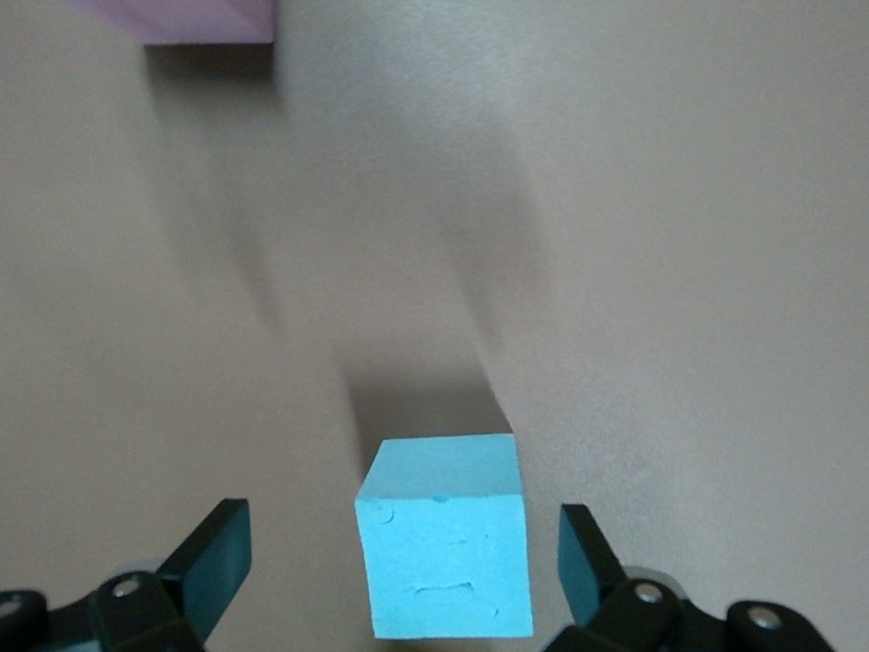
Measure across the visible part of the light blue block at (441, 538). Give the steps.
Physical size: about 6.0 cm
Opposite edges: (362, 544), (526, 533)
Size in the image = sqrt((526 - 362)^2 + (544 - 533)^2) = 164 px
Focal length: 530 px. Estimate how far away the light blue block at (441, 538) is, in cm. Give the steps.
Distance = focal length * physical size / size in the image = 530 * 6.0 / 164 = 19.4 cm
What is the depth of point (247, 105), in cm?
22.5
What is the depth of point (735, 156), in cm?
21.1
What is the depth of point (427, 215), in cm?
22.7
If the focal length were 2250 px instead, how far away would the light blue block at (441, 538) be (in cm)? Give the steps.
Distance = focal length * physical size / size in the image = 2250 * 6.0 / 164 = 82.3 cm
